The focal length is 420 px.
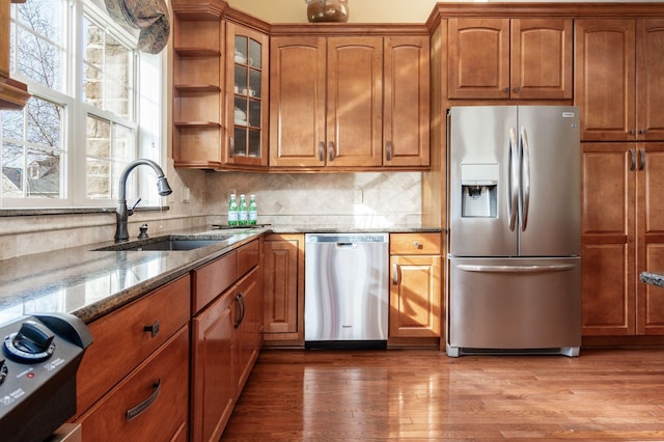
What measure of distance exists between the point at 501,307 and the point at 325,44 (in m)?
2.30

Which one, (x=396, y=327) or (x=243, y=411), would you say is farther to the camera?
(x=396, y=327)

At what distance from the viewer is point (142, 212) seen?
7.68 feet

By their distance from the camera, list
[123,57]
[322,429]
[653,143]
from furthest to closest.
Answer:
[653,143] > [123,57] > [322,429]

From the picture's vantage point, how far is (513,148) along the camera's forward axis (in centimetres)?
273

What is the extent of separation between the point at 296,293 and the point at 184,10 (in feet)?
6.87

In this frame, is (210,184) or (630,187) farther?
(210,184)

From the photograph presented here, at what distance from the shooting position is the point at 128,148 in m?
2.48

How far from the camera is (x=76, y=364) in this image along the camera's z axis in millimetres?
544

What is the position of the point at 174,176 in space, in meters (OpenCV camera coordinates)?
(-1.10, -0.31, 2.90)

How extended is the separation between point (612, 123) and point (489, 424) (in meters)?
2.27

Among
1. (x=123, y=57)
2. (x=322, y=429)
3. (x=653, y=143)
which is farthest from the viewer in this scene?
(x=653, y=143)

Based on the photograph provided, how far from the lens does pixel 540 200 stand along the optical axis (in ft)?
9.14

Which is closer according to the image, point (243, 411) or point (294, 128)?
point (243, 411)

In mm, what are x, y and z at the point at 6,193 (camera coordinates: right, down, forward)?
(-1171, -99, 1499)

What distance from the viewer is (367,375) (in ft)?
8.22

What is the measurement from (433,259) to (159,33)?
2171 millimetres

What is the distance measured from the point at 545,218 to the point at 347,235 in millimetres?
1336

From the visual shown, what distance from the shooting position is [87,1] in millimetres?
1955

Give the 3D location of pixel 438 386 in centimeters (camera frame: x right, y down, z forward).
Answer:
(60, 93, 235)

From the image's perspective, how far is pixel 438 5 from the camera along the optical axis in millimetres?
2871

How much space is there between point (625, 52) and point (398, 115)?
1.62m

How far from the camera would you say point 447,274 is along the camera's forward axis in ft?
9.38
